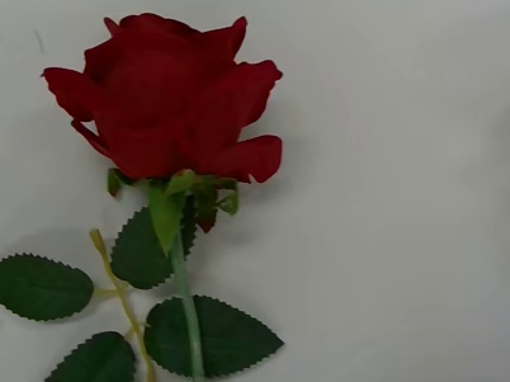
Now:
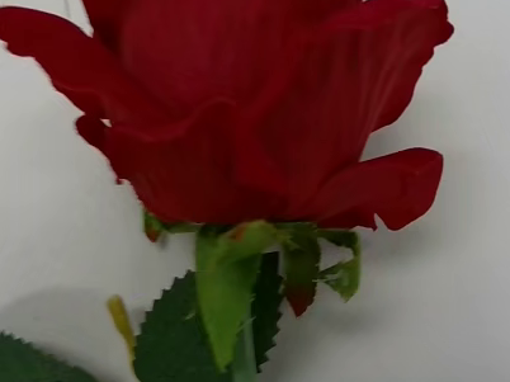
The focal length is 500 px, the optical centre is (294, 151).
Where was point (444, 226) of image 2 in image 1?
[291, 180]
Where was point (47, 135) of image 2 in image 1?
[37, 132]
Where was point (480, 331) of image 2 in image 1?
[312, 239]
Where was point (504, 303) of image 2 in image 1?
[325, 222]
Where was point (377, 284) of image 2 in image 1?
[252, 215]
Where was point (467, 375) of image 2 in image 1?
[305, 263]
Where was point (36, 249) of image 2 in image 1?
[35, 205]
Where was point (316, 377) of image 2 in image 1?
[218, 270]
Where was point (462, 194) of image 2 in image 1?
[301, 161]
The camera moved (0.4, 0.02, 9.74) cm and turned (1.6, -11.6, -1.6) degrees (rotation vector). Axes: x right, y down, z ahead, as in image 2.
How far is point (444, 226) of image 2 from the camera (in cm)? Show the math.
Match in image 1: (291, 180)
Lens distortion: small
With the camera's turn undone = (291, 180) rotated by (-1.6, 11.6, 1.6) degrees = (393, 196)
Parallax in x = 393 − 444 = -51 px
Pixels from centre = 393 − 294 = 99 px
Depth = (focal length × move right − pixels from centre × move ahead) / parallax = (500 × 0.4 − 99 × 9.74) / (-51) = (200 − 964.26) / (-51) = -764.26 / (-51) = 15.0 cm
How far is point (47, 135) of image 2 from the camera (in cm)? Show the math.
Match in image 1: (37, 132)
Lens distortion: small
With the camera's turn undone = (37, 132) rotated by (-1.6, 11.6, 1.6) degrees = (155, 142)
Parallax in x = 155 − 47 = 108 px
Pixels from centre = 155 − 294 = -139 px
Depth = (focal length × move right − pixels from centre × move ahead) / parallax = (500 × 0.4 − (-139) × 9.74) / 108 = (200 − (-1353.86)) / 108 = 1553.86 / 108 = 14.4 cm
